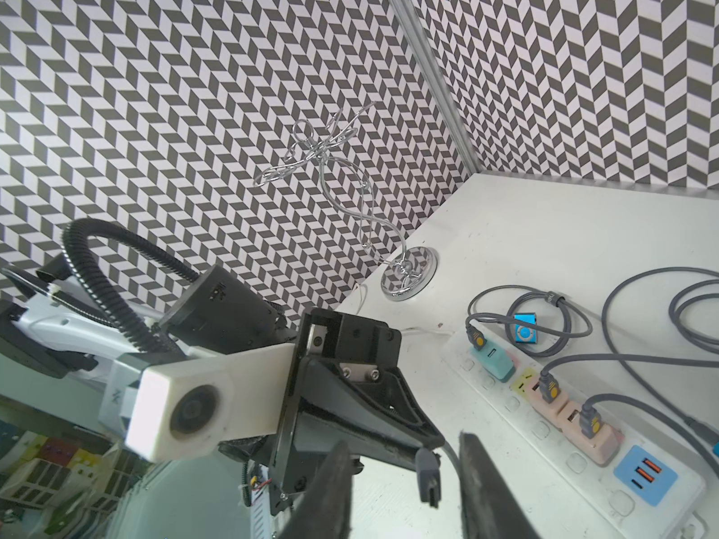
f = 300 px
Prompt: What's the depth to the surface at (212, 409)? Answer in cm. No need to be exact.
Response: Roughly 14 cm

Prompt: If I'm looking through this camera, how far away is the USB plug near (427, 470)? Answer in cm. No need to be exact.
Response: Roughly 11 cm

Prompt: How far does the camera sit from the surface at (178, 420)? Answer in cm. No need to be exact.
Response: Roughly 13 cm

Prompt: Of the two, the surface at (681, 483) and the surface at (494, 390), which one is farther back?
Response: The surface at (494, 390)

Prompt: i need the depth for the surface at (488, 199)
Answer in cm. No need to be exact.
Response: Roughly 72 cm

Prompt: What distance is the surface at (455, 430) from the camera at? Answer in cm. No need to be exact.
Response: Roughly 39 cm

